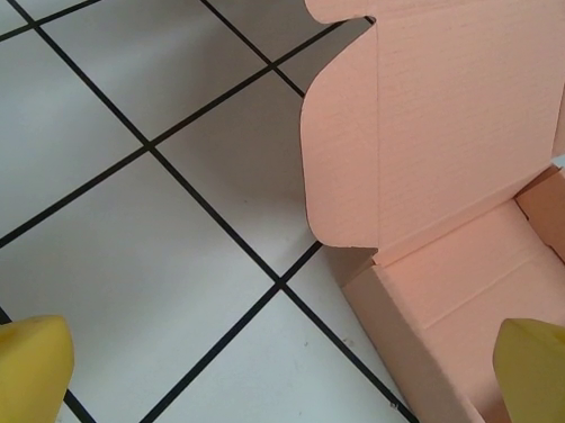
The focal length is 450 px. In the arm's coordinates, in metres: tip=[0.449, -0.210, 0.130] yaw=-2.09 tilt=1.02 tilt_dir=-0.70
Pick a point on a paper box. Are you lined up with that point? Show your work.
Paper box: pixel (495, 65)
Spot straight below the gripper: (204, 390)
Error right in the image ≈ 0.109 m
Error up in the image ≈ 0.130 m
Image right, in the arm's axes = (cos(yaw), sin(yaw)) = (cos(-2.09), sin(-2.09)) = (-0.496, -0.868)
Image up, in the arm's axes = (-sin(yaw), cos(yaw)) = (0.868, -0.496)
Move = error right * image right + error up * image up = 0.109 * (-0.496, -0.868) + 0.130 * (0.868, -0.496) = (0.059, -0.159) m
Target = tip + move = (0.449, -0.210) + (0.059, -0.159) = (0.508, -0.369) m
Length of the move = sqrt(0.059^2 + (-0.159)^2) = 0.170 m
Lined up (within 0.02 m)? 0.170 >= 0.02, so no
